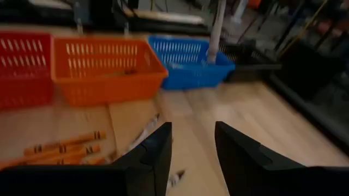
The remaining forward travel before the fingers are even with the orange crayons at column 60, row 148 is 0.070 m.
